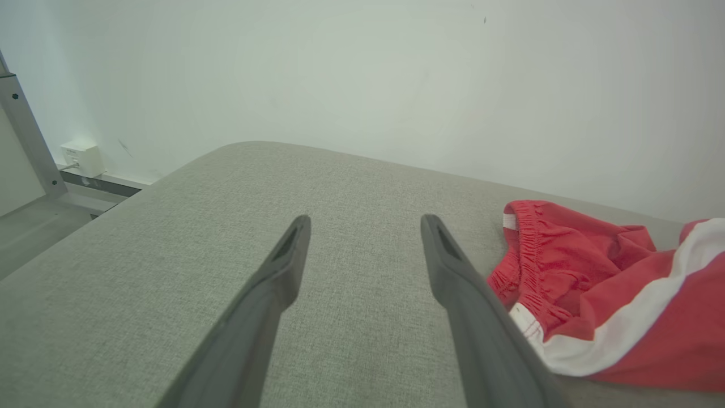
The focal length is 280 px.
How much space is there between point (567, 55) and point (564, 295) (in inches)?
19.85

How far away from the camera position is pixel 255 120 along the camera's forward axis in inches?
25.76

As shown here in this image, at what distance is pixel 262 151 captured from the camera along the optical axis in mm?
451

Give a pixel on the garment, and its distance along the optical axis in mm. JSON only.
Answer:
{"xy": [600, 294], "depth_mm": 213}

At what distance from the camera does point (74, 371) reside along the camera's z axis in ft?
0.513

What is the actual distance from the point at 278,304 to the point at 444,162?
2.016ft

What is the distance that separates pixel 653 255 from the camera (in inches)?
8.80

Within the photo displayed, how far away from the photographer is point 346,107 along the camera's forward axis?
0.610m

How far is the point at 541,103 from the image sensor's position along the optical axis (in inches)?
21.52

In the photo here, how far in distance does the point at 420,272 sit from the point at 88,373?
0.245m

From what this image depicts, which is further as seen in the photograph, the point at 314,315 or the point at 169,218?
the point at 169,218

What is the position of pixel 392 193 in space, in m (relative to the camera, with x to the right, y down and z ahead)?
(0.038, -0.031, 0.362)

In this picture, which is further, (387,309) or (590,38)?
(590,38)

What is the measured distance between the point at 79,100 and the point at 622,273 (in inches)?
45.55

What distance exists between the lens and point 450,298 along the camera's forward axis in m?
0.085

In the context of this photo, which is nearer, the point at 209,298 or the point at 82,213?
the point at 209,298

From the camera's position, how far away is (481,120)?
581 mm

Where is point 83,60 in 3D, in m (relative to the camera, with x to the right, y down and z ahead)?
(-0.708, -0.396, 0.644)
